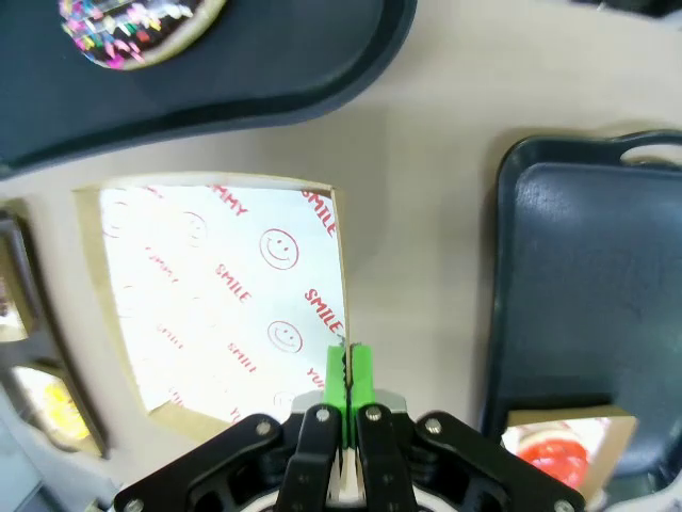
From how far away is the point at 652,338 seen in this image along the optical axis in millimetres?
262

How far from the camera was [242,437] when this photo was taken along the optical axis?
0.091 m

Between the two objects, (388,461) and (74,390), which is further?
(74,390)

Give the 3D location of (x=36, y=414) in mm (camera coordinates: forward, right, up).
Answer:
(447, -500, -242)

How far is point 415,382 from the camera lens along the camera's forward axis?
12.49 inches

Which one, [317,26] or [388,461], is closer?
[388,461]

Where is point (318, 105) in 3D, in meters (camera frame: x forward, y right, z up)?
(0.246, -0.019, 0.107)

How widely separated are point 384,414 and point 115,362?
41.3 centimetres

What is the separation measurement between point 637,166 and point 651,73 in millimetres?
73

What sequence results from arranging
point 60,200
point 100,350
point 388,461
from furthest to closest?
point 100,350 > point 60,200 > point 388,461

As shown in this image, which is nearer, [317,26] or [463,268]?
[317,26]

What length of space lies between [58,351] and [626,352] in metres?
0.632

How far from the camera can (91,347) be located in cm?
39.3

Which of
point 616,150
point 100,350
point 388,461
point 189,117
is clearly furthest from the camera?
point 100,350

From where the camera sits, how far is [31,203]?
33.7 cm

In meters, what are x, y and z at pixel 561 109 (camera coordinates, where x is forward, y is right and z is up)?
(0.218, 0.145, 0.104)

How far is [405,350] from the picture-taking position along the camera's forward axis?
0.307m

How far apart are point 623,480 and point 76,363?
70.5cm

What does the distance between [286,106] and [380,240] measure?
0.117 m

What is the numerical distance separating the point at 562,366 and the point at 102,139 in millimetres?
448

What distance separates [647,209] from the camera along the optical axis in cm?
22.9

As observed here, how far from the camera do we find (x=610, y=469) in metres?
0.280

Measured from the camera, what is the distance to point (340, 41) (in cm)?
22.8
